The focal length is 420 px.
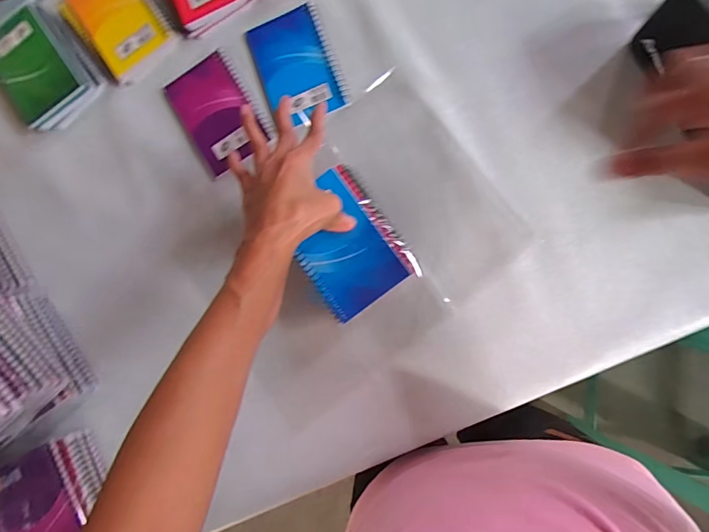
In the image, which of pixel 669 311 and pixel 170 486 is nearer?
pixel 170 486

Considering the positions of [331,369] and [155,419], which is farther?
[331,369]

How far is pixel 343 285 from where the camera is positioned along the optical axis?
15.95 inches

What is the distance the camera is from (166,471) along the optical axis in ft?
0.779

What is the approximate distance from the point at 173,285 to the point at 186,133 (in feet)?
0.594

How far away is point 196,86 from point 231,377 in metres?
0.373

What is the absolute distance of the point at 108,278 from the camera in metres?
0.511

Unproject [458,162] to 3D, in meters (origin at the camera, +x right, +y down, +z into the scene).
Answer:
(0.111, -0.111, 0.447)

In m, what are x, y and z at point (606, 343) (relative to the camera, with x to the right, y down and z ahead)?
(0.249, 0.076, 0.413)

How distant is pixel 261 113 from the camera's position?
1.562 ft

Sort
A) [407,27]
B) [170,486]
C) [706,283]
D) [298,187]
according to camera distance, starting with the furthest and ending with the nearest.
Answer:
[407,27] > [706,283] > [298,187] > [170,486]

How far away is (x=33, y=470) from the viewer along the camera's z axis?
17.58 inches

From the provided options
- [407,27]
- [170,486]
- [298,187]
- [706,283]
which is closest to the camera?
[170,486]

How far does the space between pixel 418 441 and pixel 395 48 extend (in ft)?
1.417

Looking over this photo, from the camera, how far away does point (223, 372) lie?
0.275m

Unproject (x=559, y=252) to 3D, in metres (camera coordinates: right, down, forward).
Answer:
(0.211, -0.013, 0.430)

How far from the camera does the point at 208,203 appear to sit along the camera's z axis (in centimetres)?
49.1

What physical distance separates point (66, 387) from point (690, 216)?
66.2 cm

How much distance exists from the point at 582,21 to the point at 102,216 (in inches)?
23.10

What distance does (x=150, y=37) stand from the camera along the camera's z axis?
0.499m

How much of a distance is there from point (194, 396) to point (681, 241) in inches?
18.30

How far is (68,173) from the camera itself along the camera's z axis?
1.669 feet

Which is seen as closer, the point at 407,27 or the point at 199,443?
the point at 199,443
